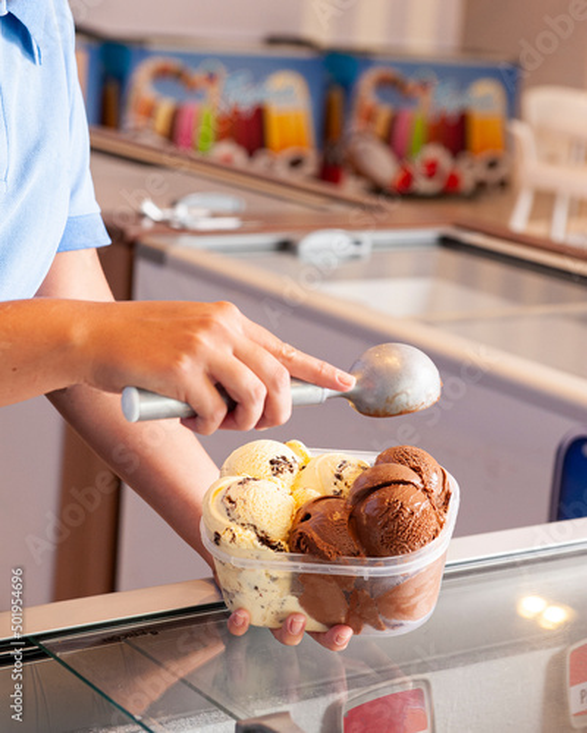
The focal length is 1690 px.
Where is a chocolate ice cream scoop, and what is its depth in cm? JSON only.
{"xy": [395, 521], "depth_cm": 101.2}
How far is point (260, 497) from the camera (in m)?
1.050
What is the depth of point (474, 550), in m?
1.184
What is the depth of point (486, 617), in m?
1.107
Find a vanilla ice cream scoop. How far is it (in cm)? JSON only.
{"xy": [248, 513], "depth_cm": 103.5}
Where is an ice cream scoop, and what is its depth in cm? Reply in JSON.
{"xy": [369, 396], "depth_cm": 103.2}
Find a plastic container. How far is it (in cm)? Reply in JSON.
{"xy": [336, 584], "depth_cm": 101.5}
